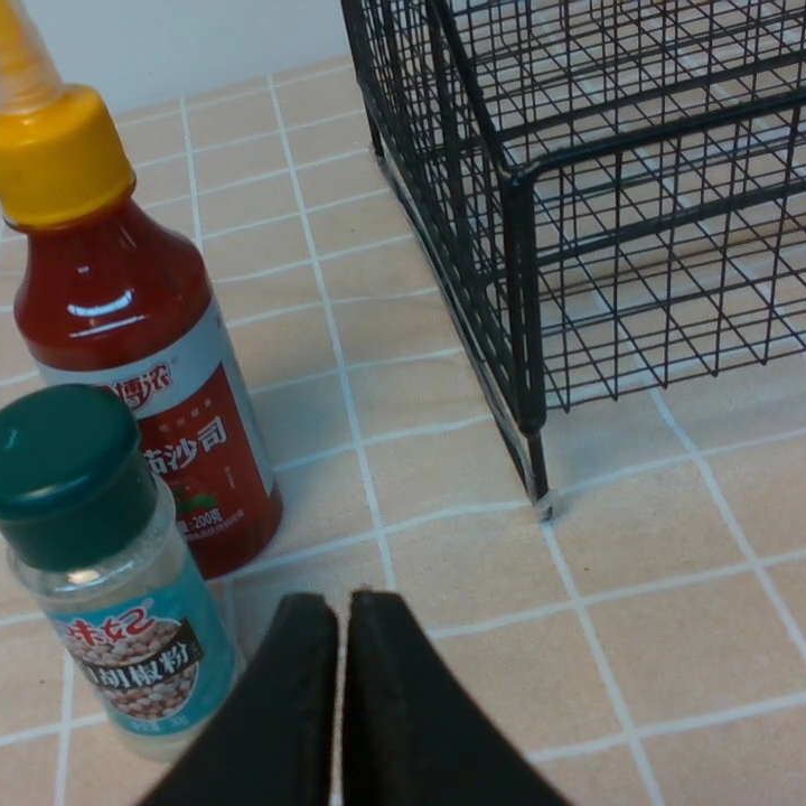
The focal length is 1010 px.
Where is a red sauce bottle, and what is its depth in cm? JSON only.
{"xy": [119, 315], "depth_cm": 23.8}
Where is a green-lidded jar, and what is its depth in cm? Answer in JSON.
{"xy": [54, 477], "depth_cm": 19.4}
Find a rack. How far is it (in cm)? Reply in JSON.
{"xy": [711, 180], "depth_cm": 39.4}
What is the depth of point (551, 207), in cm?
39.9
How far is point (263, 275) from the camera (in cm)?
40.9
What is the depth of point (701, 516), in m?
0.280
